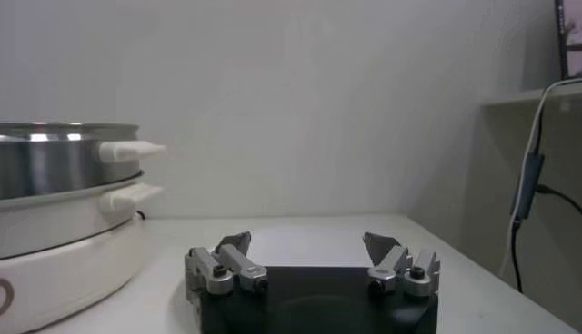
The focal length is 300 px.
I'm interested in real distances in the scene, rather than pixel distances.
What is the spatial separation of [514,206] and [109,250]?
64.8cm

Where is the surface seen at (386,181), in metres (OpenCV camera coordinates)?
(0.227, 0.034, 0.738)

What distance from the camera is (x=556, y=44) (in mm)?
715

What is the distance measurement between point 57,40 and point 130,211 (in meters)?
0.517

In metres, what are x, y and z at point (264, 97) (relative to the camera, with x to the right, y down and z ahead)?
(-0.070, -0.165, 0.693)

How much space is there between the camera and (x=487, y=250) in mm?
782

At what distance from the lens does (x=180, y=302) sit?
14.47 inches

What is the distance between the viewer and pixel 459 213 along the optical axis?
0.763m

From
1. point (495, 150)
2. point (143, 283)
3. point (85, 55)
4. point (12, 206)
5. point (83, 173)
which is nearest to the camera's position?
point (12, 206)

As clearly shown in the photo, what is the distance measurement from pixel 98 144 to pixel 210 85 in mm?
379

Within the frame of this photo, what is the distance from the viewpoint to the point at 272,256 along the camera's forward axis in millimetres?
494

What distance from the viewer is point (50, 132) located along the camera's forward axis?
0.301 metres

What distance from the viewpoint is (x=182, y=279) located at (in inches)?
16.79

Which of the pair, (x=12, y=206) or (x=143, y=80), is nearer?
(x=12, y=206)

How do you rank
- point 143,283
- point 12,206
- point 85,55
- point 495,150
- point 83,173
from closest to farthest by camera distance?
point 12,206, point 83,173, point 143,283, point 85,55, point 495,150

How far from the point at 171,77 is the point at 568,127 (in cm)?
94.8

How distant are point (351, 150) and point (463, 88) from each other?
0.311 metres

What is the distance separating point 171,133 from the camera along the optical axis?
695mm

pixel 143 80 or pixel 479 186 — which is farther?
pixel 479 186

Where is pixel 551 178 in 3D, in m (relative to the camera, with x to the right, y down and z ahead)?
(0.638, 0.025, 0.732)

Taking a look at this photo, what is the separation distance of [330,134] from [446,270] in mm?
384

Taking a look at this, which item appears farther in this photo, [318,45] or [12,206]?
[318,45]

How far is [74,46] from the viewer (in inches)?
26.00
